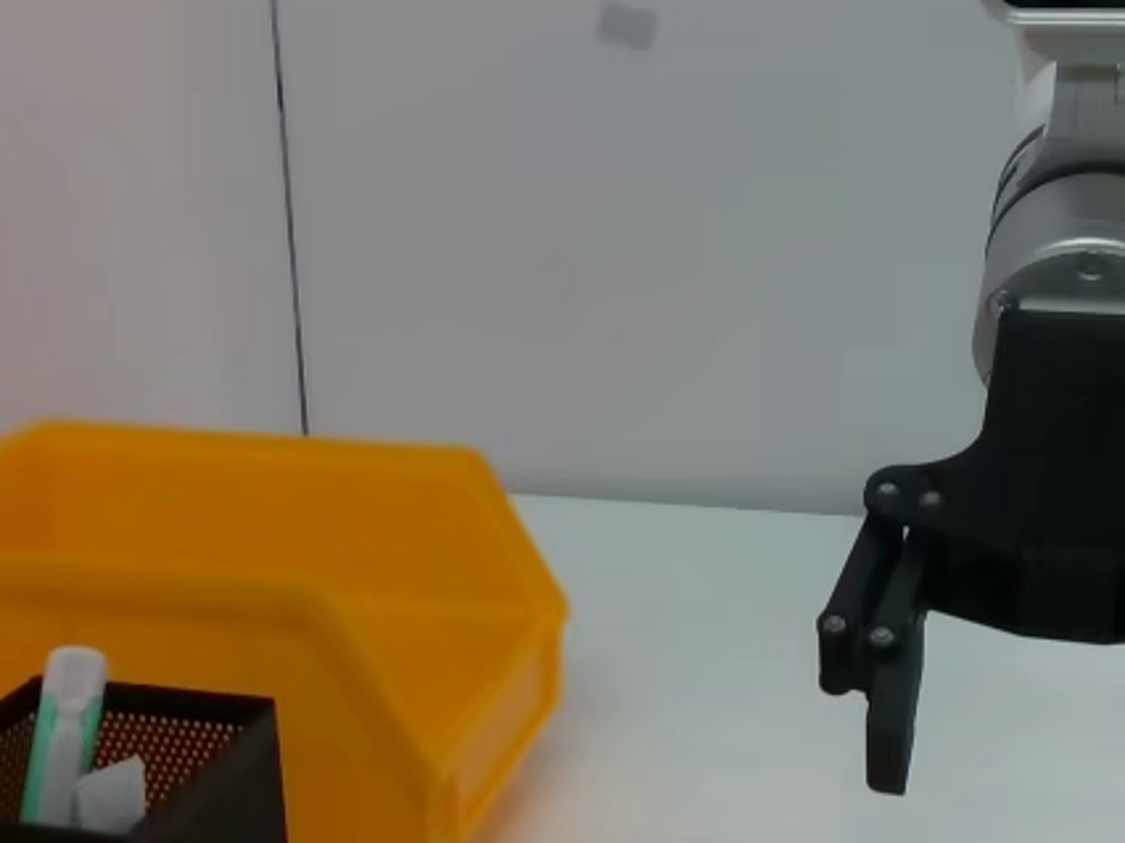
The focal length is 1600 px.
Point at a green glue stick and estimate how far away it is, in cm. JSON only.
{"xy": [72, 696], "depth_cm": 41.2}
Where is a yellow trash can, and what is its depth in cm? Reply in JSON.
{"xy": [365, 585], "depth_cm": 60.9}
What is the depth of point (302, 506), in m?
0.607
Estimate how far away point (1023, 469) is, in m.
0.353
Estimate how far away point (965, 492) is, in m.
0.361
